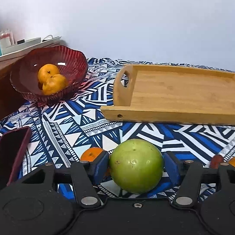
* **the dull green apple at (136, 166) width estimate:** 5.1 cm
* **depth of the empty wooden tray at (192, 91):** 35.3 cm
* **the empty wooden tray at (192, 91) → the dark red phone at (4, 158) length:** 39.8 cm
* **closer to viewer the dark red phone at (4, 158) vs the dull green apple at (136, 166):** the dull green apple
